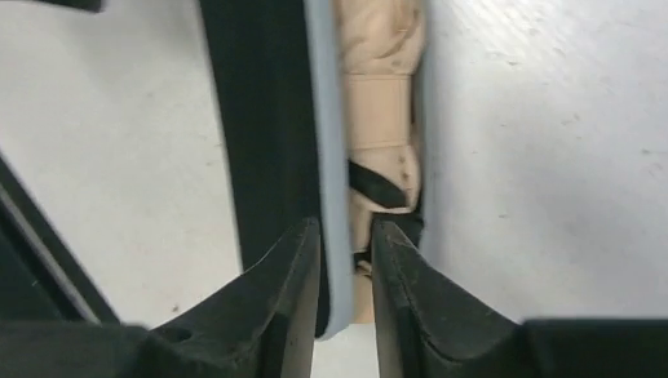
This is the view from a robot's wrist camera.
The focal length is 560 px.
* **the peach folds at pixel (374, 8) camera depth (cm):** 21.7
* **depth reading for point (574, 270) (cm):** 26.3
* **point (278, 21) observed depth (cm):** 20.7
* **viewer distance to point (100, 210) (cm):** 33.6
